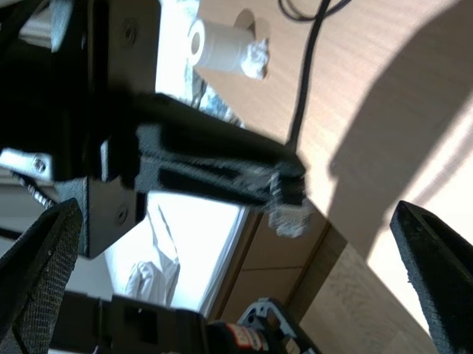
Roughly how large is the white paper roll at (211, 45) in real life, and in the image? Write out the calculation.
Actual size ≈ 9.2 cm
Edges: (188, 40), (247, 54)
Apparent size = √((247 − 188)² + (54 − 40)²) = 61 px
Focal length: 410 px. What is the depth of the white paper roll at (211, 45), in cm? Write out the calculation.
Depth = focal length × actual size / apparent size = 410 × 9.2 / 61 = 61.8 cm
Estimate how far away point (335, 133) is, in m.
0.490
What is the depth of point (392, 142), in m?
0.417
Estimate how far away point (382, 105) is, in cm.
42.7
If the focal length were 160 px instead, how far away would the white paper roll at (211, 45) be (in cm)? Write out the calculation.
Depth = focal length × actual size / apparent size = 160 × 9.2 / 61 = 24.1 cm
